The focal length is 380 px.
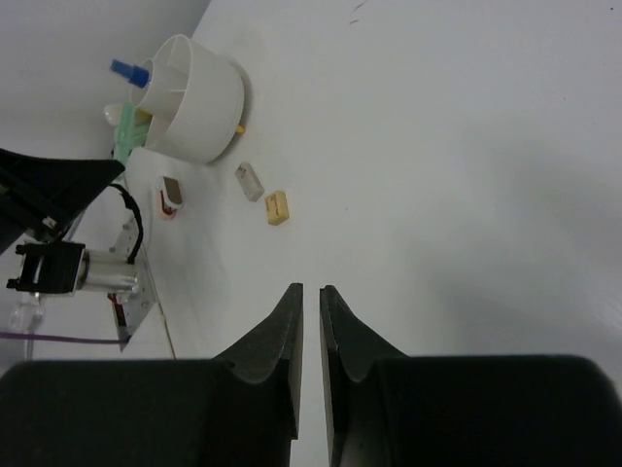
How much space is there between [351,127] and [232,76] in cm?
19.7

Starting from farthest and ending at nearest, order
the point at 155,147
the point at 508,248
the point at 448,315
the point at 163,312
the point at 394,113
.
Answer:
1. the point at 163,312
2. the point at 155,147
3. the point at 394,113
4. the point at 448,315
5. the point at 508,248

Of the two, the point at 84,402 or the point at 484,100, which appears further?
the point at 484,100

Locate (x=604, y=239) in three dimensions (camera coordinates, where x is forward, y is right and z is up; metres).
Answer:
(0.228, 0.173, -0.001)

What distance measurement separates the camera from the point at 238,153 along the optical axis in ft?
1.661

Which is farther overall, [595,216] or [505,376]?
[595,216]

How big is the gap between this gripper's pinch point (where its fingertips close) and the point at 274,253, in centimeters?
27.8

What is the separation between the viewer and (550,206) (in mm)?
250

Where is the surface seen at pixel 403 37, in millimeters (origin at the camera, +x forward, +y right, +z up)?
(357, 81, 189)

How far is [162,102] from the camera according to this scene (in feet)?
1.498

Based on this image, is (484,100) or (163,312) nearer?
(484,100)

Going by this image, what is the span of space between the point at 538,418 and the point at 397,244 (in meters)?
0.295

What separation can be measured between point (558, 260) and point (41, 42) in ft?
2.753

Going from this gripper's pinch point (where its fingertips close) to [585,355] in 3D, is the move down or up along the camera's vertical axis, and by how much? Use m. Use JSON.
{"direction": "down", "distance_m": 0.048}

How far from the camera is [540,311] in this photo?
24.3 cm

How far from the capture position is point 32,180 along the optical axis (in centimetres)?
33.1

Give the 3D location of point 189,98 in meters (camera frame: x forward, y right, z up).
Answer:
(0.431, -0.146, 0.158)

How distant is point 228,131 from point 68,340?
626mm

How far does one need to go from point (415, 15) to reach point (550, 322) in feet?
0.953

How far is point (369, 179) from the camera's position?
354mm

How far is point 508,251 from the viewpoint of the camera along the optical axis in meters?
0.262

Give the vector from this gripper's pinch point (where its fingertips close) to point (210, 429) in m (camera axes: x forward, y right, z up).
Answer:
(-0.111, -0.008, 0.002)

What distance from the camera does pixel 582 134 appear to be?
24.5 centimetres

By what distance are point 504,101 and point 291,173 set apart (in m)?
0.226

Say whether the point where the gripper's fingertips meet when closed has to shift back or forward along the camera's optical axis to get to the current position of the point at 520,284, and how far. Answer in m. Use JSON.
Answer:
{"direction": "forward", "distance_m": 0.105}

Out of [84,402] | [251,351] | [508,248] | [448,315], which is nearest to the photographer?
[84,402]

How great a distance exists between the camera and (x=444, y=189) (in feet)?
0.993
